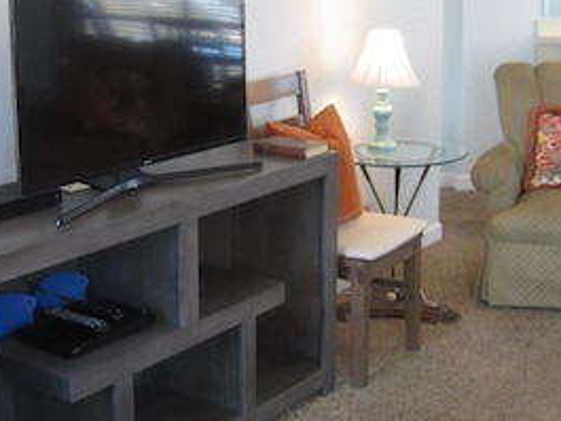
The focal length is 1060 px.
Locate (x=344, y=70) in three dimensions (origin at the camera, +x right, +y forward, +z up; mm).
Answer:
(258, 4328, 573)

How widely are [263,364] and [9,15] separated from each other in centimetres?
148

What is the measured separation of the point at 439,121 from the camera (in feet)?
16.3

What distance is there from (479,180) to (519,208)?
0.63ft

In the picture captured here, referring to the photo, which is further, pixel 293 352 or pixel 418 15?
pixel 418 15

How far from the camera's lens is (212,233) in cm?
356

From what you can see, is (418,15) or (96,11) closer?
(96,11)

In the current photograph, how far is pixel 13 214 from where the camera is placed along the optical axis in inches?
102

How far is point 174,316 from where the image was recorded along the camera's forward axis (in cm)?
284

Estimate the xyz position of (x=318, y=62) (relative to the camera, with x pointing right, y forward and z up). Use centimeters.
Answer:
(15, 416, 58)

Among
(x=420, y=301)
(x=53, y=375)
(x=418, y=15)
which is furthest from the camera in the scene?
(x=418, y=15)

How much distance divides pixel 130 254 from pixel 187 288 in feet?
0.65

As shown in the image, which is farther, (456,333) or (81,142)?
(456,333)

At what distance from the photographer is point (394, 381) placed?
3.57 m

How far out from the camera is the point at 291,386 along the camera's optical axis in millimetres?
3340

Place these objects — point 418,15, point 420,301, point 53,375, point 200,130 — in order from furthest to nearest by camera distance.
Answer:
1. point 418,15
2. point 420,301
3. point 200,130
4. point 53,375

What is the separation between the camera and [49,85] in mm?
2537

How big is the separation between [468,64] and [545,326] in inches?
96.3

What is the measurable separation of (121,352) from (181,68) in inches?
32.4

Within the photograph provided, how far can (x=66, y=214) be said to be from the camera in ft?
8.31

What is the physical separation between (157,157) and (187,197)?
193mm

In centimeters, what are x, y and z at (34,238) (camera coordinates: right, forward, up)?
(-56, 240, -6)

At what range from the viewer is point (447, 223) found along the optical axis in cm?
558
